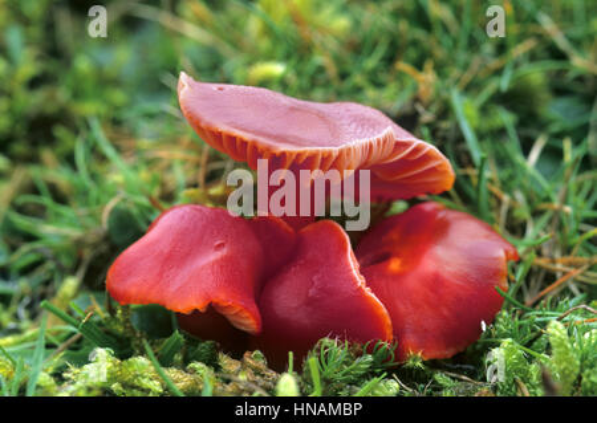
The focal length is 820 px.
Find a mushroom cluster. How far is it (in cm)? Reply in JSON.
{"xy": [317, 256], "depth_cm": 15.8}
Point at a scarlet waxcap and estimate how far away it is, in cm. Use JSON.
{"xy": [435, 277], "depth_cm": 16.3}
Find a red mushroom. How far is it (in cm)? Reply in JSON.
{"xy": [313, 139], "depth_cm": 14.5}
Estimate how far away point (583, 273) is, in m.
0.19
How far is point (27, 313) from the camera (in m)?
0.21
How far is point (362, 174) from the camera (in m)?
0.17
